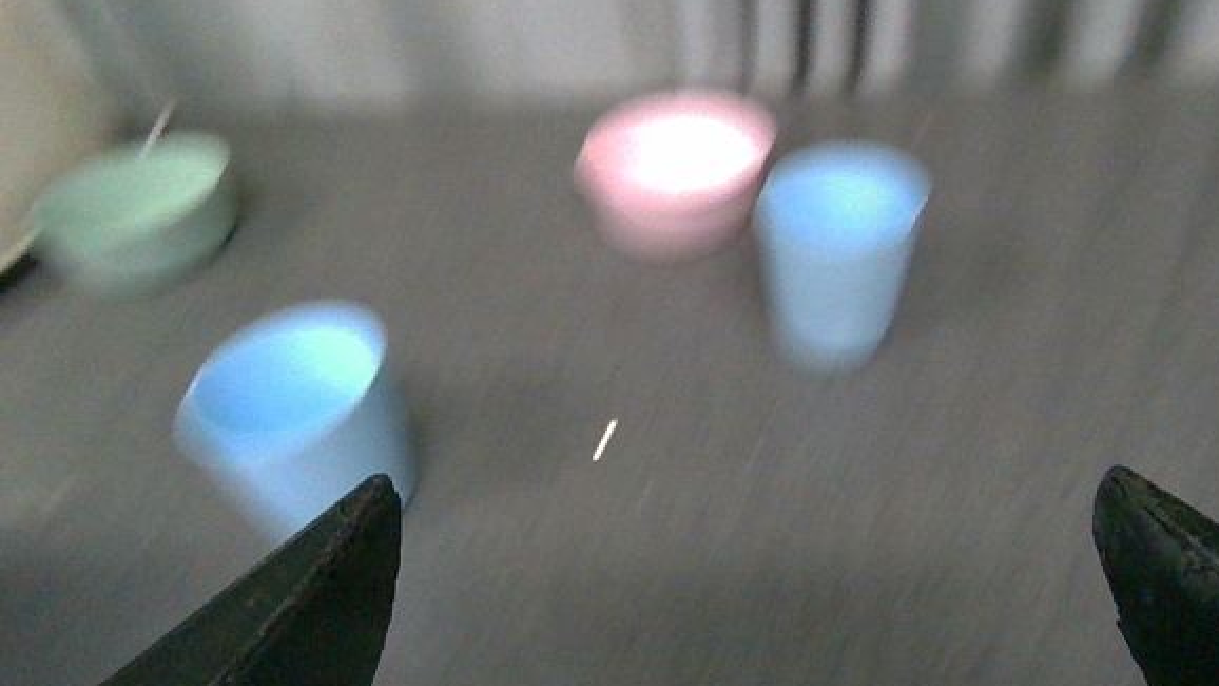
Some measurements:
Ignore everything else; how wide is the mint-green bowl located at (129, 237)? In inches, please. 5.2 inches wide.
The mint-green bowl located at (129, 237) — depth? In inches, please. Close to 20.3 inches.
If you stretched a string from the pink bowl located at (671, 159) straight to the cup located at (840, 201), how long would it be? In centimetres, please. Close to 18.0 centimetres.
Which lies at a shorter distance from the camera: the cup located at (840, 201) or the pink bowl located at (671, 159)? I'd say the cup.
